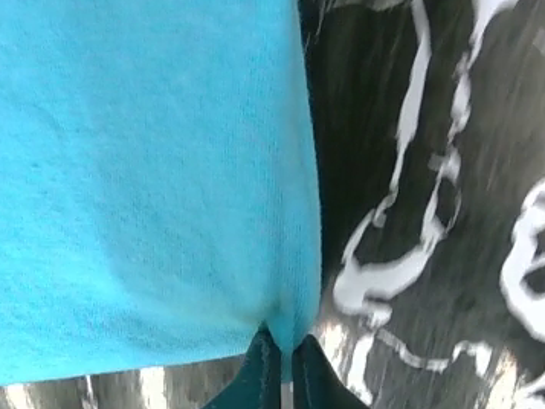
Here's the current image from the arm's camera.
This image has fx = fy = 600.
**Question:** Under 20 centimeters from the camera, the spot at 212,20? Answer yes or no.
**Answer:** Yes

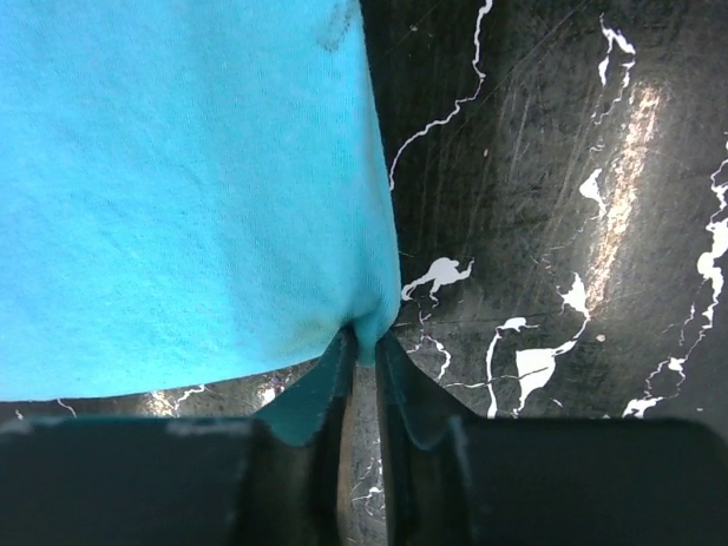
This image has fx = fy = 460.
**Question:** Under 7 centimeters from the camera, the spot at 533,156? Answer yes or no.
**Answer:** No

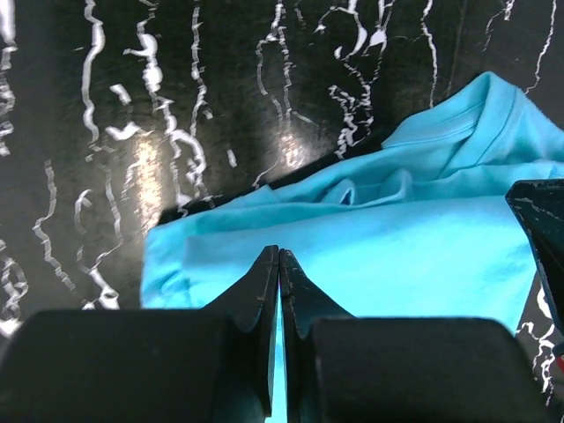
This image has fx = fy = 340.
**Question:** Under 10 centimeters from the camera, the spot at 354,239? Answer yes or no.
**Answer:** No

